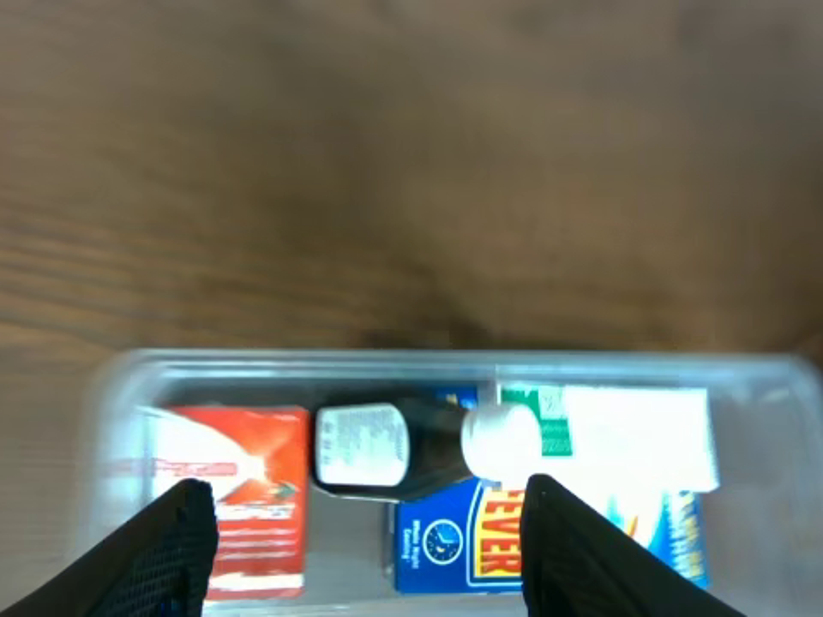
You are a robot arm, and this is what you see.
How much farther forward along the tool axis is the container at column 779, row 521 than the fingertips?
Answer: About 0.185 m, forward only.
what in-plane offset gets the end effector aligned with the container at column 779, row 521 in the wrist cam view
Answer: Slide 0.271 m right and 0.203 m down.
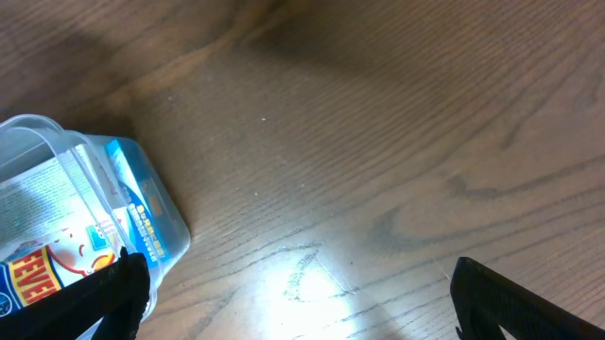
How much farther forward along the tool axis is the container at column 28, row 133 than the fingertips?
Answer: About 0.090 m, forward only.
what in-plane offset gets the end effector aligned with the container at column 28, row 133 in the wrist cam view
Answer: Slide 0.152 m left and 0.018 m up.
